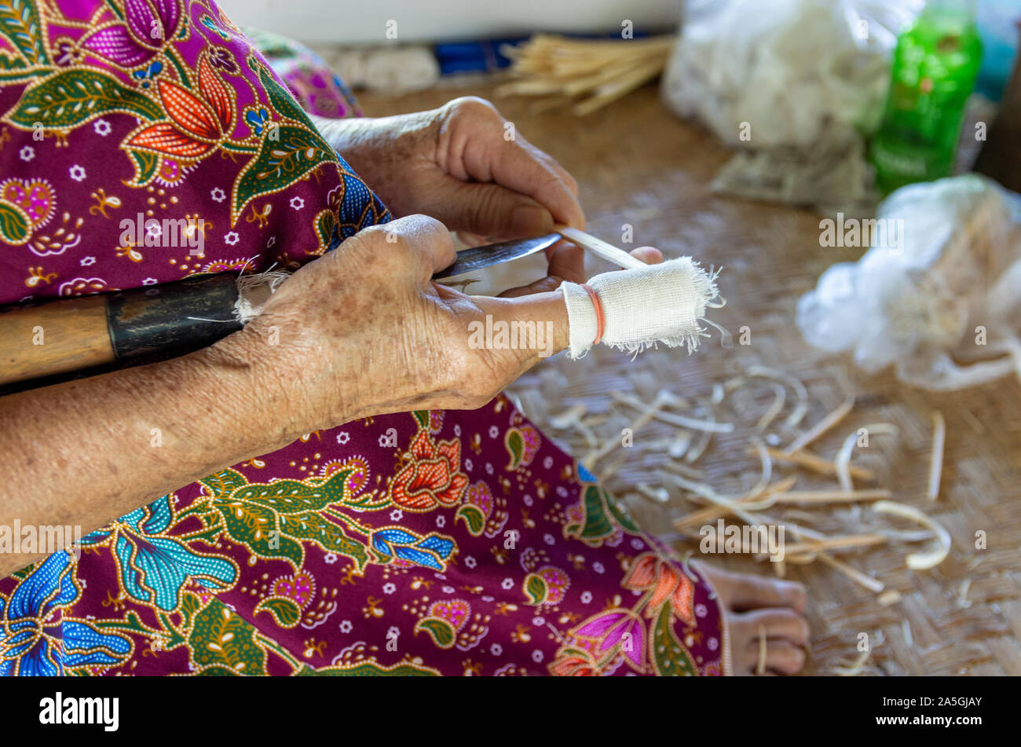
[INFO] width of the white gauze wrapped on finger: 3.3 centimeters
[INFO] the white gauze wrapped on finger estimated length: 6.2 centimeters
